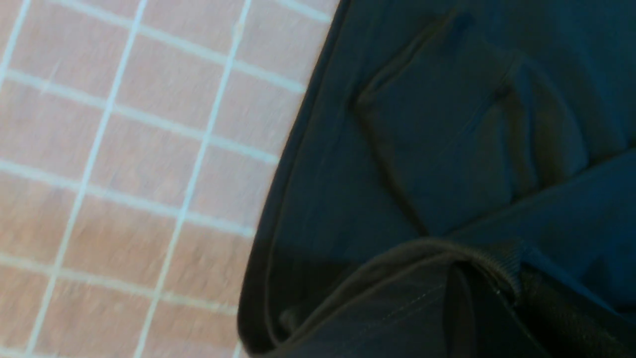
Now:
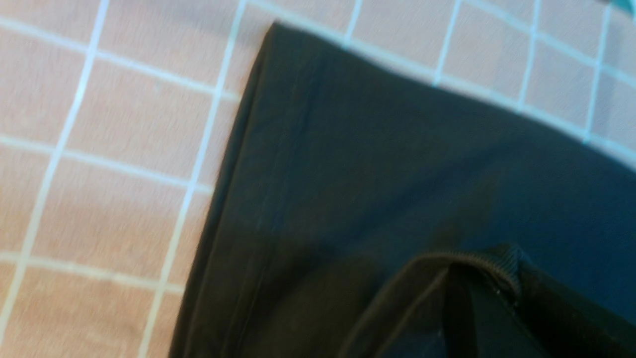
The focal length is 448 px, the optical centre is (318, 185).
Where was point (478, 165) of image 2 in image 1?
out of view
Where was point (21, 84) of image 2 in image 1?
out of view
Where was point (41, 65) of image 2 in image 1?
out of view
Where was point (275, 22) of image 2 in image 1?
out of view
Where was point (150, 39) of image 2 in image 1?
out of view
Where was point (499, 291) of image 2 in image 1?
on the gripper
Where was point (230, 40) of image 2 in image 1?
out of view
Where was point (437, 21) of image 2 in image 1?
out of view
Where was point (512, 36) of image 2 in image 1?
out of view
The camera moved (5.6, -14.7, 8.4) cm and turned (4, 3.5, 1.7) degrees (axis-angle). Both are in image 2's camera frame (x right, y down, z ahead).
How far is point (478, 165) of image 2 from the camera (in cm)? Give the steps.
In image 1: out of view, so can't triangulate
Estimated depth ≈ 22.9 cm
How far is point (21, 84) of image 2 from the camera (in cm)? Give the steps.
In image 1: out of view, so can't triangulate
Estimated depth ≈ 16.5 cm
